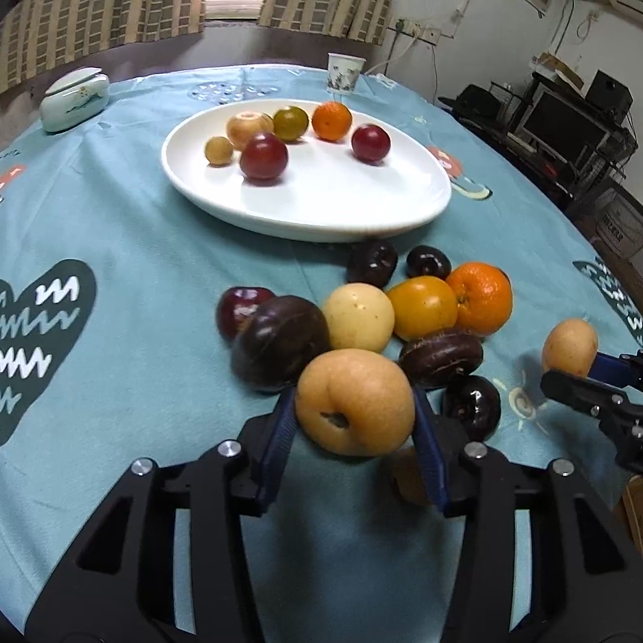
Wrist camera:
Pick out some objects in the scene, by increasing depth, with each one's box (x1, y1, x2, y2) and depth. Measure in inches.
pale yellow round fruit: [295, 349, 415, 457], 3.9 in
dark brown chestnut: [231, 295, 330, 392], 4.4 in
dark brown chestnut: [441, 375, 501, 442], 5.2 in
dark brown chestnut: [398, 328, 483, 389], 5.3 in
pale yellow round fruit: [322, 283, 395, 353], 5.3 in
pale yellow round fruit: [542, 318, 598, 377], 5.3 in
dark brown chestnut: [346, 240, 398, 288], 6.7 in
dark brown chestnut: [406, 245, 452, 279], 7.5 in
pale yellow round fruit: [205, 137, 233, 166], 8.1 in
pale yellow round fruit: [226, 111, 274, 151], 8.8 in
white plate: [161, 99, 452, 242], 9.1 in
green round fruit: [273, 106, 309, 142], 9.9 in
white paper cup: [327, 53, 366, 94], 17.0 in

